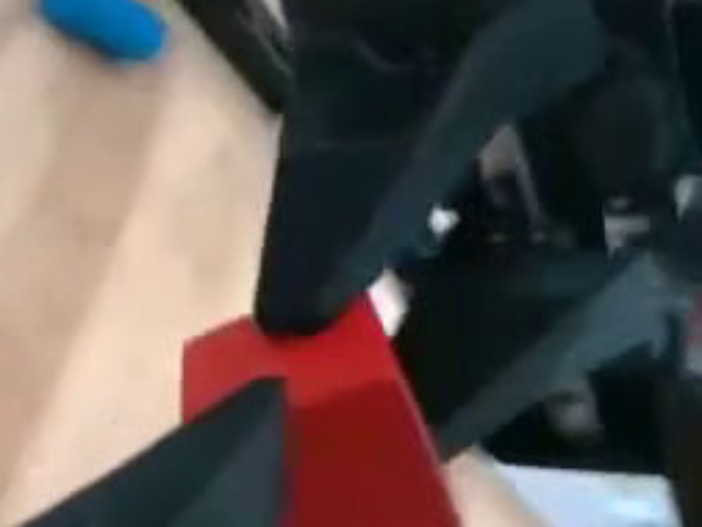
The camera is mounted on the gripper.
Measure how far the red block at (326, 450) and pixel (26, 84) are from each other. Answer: 13.7 inches
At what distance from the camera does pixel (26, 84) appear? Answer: 16.2 inches
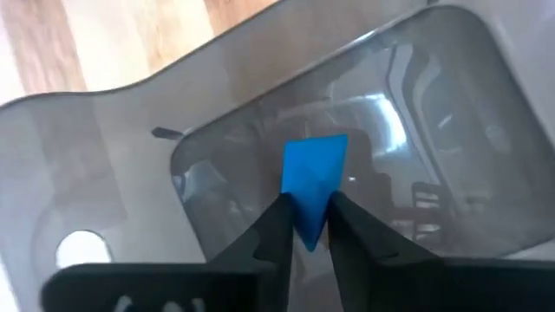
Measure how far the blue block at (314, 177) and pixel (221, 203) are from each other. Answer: 2.8 inches
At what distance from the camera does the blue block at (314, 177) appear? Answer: 3.9 inches
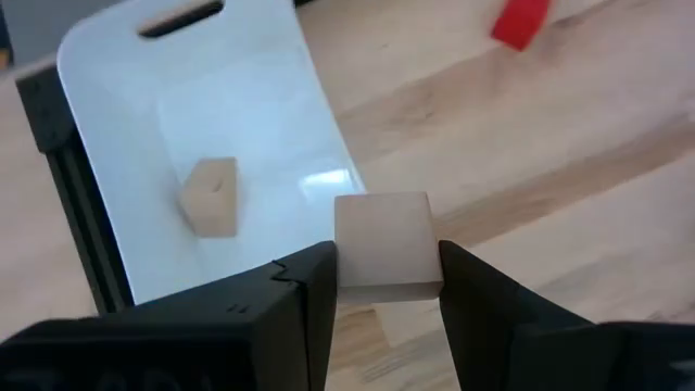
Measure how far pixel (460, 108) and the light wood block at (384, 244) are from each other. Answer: 7.7 inches
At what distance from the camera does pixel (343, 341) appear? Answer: 10.0 inches
